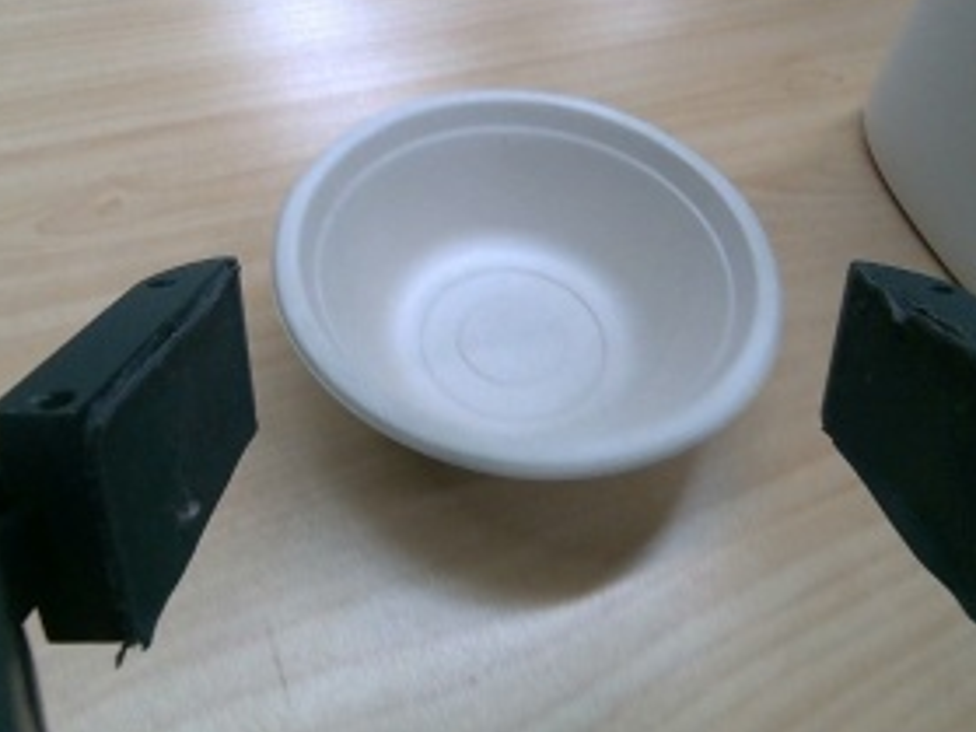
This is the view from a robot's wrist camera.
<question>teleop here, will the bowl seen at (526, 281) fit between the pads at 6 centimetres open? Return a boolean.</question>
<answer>False</answer>
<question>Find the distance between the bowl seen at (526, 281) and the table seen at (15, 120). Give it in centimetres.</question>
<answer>20.1 centimetres</answer>
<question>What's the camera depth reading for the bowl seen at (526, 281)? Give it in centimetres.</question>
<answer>25.0 centimetres</answer>
